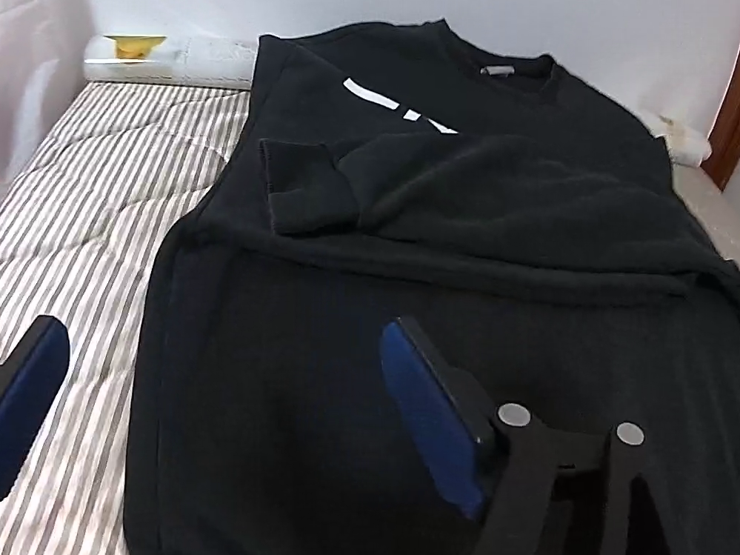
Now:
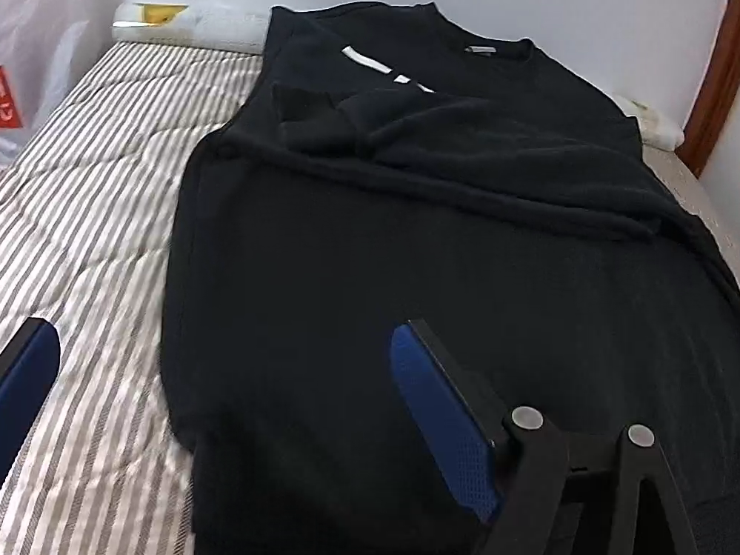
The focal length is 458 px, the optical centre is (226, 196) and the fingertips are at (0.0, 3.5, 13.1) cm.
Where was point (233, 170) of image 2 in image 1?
[211, 263]
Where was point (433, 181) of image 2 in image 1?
[450, 260]
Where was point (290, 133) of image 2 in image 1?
[279, 209]
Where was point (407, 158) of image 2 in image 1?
[419, 231]
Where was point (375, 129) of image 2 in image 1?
[382, 198]
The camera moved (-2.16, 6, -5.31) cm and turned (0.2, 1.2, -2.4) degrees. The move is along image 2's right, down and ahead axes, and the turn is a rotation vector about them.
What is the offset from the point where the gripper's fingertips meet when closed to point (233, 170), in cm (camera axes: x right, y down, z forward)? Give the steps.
In image 1: (211, 263)
Lens distortion: small
With the camera's turn undone = (211, 263) rotated by (-0.2, -1.2, 2.4) degrees = (199, 264)
Parallax in y = 264 - 170 = 94 px
Pixels from centre = 264 - 196 = 68 px
Depth = (focal length × move down - pixels from centre × move ahead) / parallax = (458 × 6 - 68 × (-5.31)) / 94 = (2748 - (-361.08)) / 94 = 3109.08 / 94 = 33.1 cm
Right of the camera = (x - centre x) × depth / focal length = (233 - 226) × 33.1 / 458 = 0.5 cm
Down from the camera = (y - centre y) × depth / focal length = (170 - 196) × 33.1 / 458 = -1.9 cm
Offset = (right, down, depth) - fingertips = (0.5, -1.9, 33.1) - (0.0, 3.5, 13.1) = (0.5, -5.4, 20.0) cm
Between the fingers? no
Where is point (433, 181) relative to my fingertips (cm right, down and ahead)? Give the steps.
In image 1: (450, 260)
Lens distortion: too large to triangulate
Estimated depth ≈ 32.6 cm
Right of the camera ≈ 15.9 cm
Down from the camera ≈ -1.1 cm
Offset = (right, down, depth) - fingertips = (15.9, -1.1, 32.6) - (0.0, 3.5, 13.1) = (15.9, -4.6, 19.5) cm
Between the fingers? no
